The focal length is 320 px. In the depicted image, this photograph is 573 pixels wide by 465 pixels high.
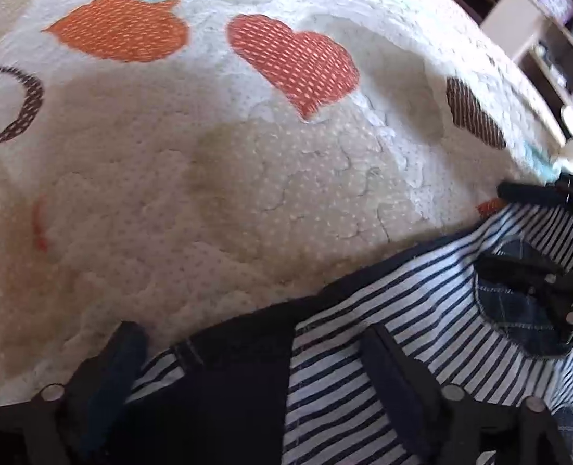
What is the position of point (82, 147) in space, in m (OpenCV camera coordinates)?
(-0.092, -0.040, 0.121)

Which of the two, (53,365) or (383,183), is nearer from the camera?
(53,365)

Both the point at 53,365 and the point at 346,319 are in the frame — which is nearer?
the point at 53,365

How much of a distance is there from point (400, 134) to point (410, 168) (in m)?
0.026

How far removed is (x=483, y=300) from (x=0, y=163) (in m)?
0.264

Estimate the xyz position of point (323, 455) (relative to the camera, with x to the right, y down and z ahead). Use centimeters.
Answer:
(1.7, 8.6, 10.2)

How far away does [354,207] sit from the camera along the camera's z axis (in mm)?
151

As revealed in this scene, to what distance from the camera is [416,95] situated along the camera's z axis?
21.4 cm

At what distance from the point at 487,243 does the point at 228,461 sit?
0.608 ft

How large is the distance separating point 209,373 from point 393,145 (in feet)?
0.514

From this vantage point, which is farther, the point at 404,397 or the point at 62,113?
the point at 62,113

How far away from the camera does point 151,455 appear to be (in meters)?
0.086

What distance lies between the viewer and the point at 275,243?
0.132m

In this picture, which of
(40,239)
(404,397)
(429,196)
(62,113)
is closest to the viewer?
(404,397)

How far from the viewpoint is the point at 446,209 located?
175mm

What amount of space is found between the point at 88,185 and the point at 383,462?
173mm

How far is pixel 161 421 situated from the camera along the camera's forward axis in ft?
0.301

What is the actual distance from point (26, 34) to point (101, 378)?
235 millimetres

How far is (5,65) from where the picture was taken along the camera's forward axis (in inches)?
4.86

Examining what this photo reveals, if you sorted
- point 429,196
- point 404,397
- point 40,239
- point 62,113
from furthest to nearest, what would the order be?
1. point 429,196
2. point 62,113
3. point 40,239
4. point 404,397

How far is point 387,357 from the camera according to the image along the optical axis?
96 mm

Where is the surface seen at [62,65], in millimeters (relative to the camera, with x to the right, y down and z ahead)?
(-127, -100, 134)

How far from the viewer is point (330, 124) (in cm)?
16.7
